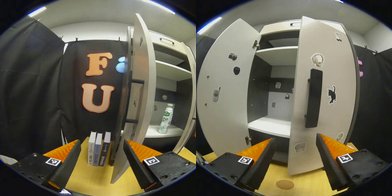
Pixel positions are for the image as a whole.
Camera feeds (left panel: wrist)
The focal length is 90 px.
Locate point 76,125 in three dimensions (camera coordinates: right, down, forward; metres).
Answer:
(-0.254, 0.367, 0.967)

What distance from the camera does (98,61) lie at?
0.890m

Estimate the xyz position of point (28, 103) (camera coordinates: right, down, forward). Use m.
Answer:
(-0.563, 0.048, 0.534)

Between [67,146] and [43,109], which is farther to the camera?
[43,109]

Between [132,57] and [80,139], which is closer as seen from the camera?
[132,57]

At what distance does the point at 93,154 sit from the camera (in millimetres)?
427

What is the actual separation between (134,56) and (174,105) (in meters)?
0.642

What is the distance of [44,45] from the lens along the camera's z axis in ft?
1.946

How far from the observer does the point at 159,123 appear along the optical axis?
575 mm

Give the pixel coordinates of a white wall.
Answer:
[89,31]

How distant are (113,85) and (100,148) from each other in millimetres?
654

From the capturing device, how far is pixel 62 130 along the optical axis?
0.930 meters

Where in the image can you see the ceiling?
(103, 12)

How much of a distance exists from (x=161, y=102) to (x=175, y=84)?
0.249 m

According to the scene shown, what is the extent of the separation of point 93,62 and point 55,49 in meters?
0.500

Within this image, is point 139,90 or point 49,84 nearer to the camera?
point 139,90

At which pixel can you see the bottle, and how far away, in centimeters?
[166,118], 38.0 centimeters

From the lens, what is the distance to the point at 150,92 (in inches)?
5.33

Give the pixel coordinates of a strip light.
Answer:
(37,11)

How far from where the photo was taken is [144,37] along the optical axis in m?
0.141

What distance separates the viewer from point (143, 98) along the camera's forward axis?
0.163 meters
